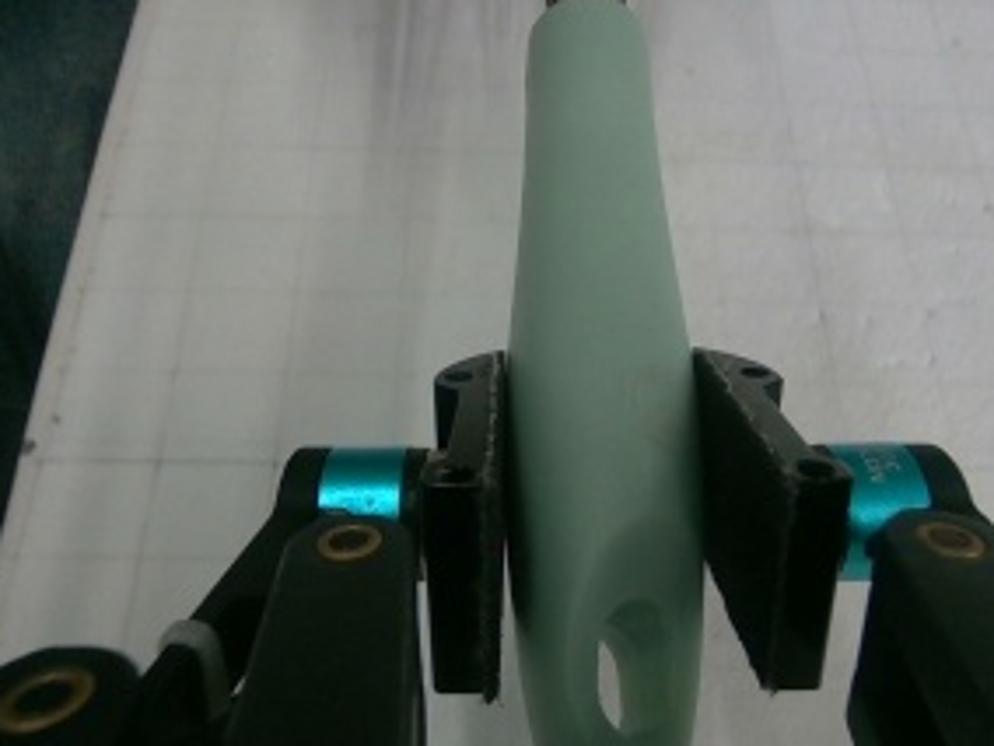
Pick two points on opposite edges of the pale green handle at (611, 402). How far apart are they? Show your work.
Real size: about 2.0 cm
Edge pixels: (513, 404), (691, 401)
Apparent size = sqrt((691 - 513)^2 + (404 - 401)^2) = 178 px
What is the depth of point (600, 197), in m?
0.10
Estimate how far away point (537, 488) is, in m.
0.08
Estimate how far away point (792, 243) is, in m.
0.18
